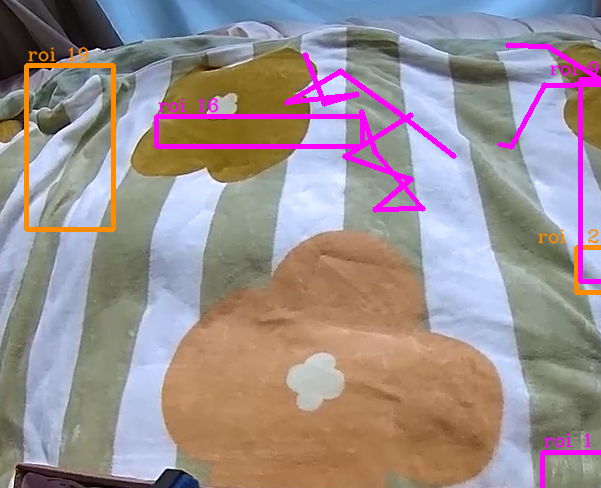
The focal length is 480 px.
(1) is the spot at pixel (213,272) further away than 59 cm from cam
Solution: no
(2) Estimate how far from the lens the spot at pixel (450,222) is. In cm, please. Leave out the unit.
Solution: 43
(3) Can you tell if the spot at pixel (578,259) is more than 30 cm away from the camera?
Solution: yes
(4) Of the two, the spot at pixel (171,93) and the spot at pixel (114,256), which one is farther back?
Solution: spot at pixel (171,93)
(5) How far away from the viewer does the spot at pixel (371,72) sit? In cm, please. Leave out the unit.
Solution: 61
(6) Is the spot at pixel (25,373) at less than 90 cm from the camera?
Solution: yes
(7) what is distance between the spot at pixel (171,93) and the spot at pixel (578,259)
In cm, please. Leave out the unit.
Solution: 60
